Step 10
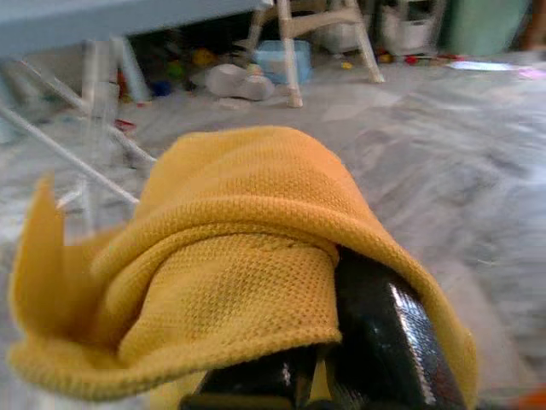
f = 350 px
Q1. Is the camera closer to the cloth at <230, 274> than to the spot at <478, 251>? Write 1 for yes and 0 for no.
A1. 1

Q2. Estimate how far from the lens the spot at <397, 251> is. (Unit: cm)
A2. 6

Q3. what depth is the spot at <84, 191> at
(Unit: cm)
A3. 115

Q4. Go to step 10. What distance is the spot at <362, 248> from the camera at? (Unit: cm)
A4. 6

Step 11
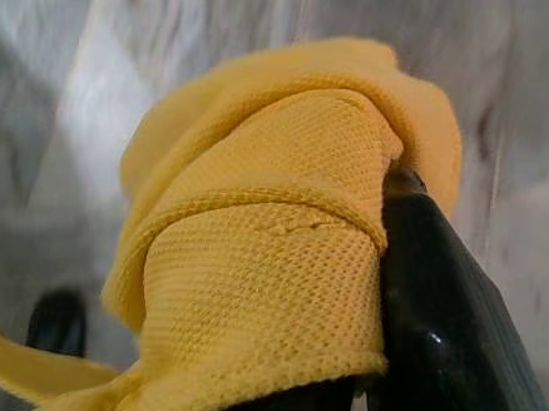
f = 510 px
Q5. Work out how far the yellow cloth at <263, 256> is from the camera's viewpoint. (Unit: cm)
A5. 6

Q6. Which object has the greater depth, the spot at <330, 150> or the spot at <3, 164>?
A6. spot at <3, 164>

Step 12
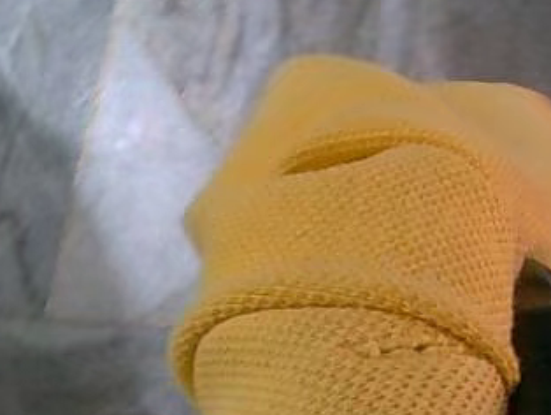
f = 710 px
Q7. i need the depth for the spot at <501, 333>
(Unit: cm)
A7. 6

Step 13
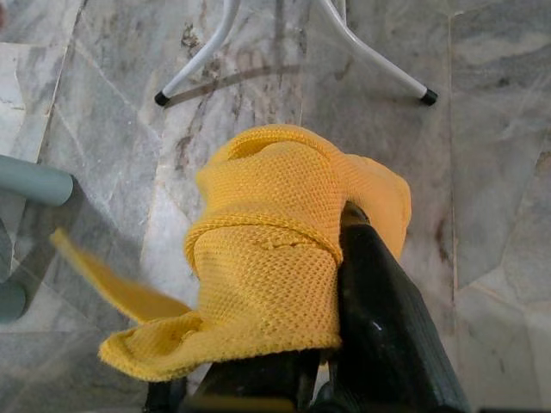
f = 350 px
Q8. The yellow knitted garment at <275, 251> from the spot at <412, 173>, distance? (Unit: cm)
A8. 74

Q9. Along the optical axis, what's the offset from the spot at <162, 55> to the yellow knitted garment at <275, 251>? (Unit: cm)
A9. -83

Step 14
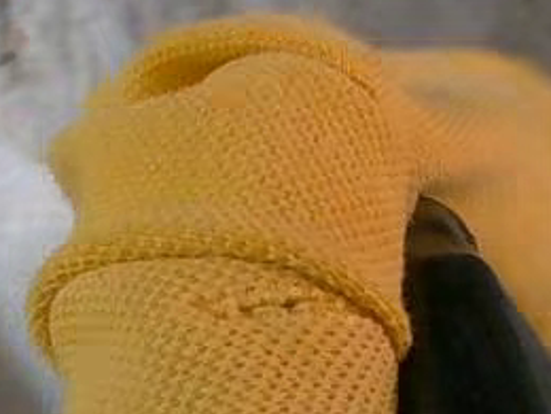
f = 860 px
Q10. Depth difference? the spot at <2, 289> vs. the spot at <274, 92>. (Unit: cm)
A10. 69

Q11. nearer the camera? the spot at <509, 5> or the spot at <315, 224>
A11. spot at <315, 224>

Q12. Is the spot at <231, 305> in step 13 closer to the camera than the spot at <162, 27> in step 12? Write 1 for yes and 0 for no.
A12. 1

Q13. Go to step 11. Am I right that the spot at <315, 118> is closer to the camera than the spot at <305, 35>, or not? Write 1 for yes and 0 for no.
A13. 1

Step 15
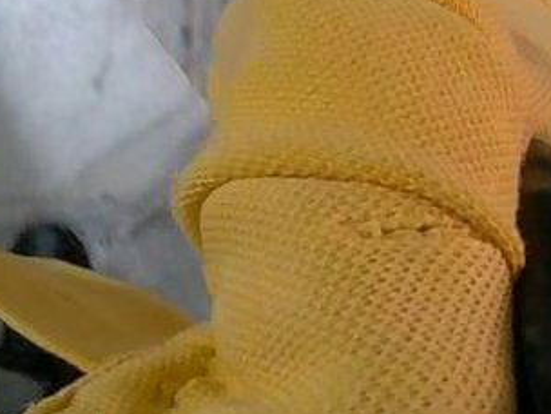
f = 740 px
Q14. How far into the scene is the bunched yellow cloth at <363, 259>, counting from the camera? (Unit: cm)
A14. 6

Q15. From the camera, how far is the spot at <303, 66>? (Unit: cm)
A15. 7

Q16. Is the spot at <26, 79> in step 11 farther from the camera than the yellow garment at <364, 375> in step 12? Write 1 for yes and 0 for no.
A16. 1

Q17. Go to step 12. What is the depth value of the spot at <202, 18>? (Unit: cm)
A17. 78

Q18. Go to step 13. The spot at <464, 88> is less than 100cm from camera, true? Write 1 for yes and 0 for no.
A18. 1

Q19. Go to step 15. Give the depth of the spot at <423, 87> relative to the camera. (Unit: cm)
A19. 6

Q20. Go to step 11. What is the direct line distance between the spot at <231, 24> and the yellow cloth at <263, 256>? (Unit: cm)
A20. 77

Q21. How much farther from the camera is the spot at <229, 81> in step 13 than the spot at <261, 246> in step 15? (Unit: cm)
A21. 78

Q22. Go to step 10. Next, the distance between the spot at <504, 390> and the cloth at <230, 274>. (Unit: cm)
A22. 103

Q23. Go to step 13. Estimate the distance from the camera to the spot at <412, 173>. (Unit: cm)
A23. 73

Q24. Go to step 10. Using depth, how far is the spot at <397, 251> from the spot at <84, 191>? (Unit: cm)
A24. 128

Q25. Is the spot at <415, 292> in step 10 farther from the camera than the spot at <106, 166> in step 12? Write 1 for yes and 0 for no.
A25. 0

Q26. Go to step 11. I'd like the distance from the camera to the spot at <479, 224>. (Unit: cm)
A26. 72

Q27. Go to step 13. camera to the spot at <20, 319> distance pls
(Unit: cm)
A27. 79

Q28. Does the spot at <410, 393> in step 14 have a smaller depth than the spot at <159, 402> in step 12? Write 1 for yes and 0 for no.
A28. 1

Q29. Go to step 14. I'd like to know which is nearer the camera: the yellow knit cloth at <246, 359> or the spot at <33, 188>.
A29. yellow knit cloth at <246, 359>

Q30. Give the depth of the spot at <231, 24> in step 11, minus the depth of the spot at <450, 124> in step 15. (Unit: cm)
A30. 70

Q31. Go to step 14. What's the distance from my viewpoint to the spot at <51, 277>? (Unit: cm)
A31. 7

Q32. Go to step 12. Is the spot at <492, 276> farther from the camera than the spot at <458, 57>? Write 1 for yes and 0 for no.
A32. 0

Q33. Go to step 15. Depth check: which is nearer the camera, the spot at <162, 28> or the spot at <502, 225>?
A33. spot at <502, 225>

